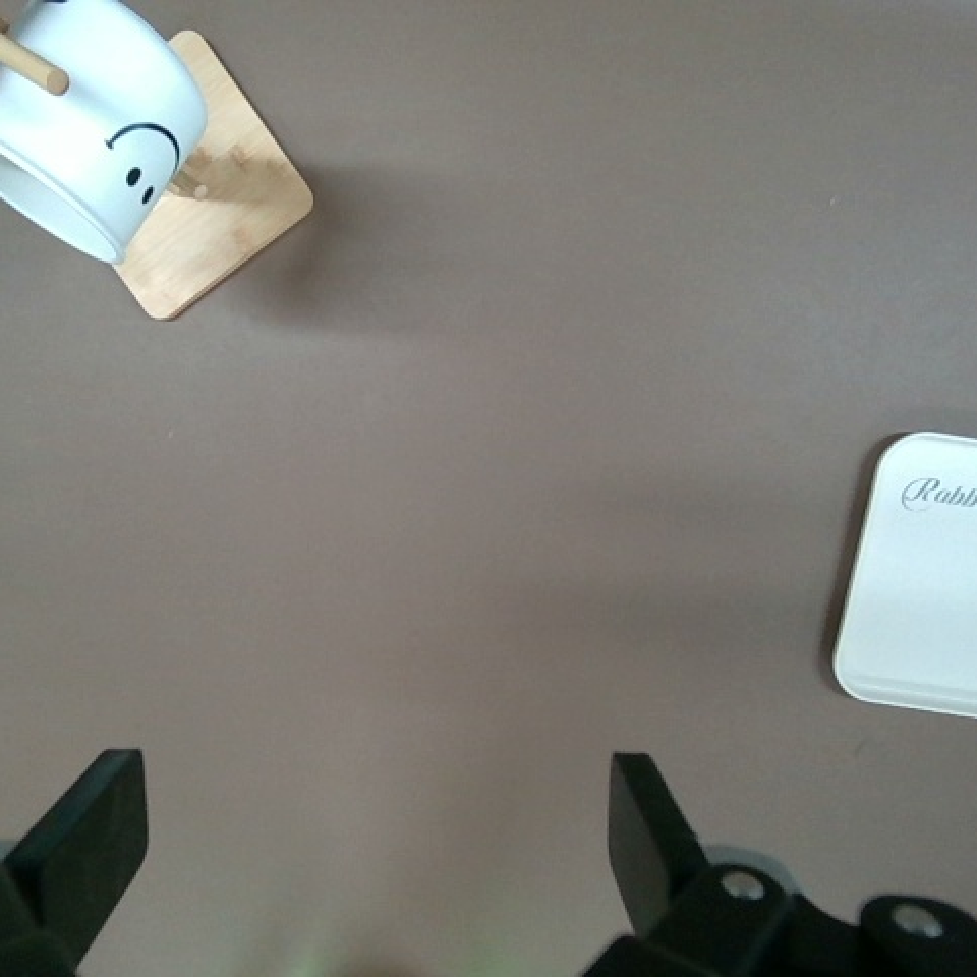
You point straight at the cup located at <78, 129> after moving 0.138 m left and 0.203 m up.
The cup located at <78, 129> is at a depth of 0.331 m.
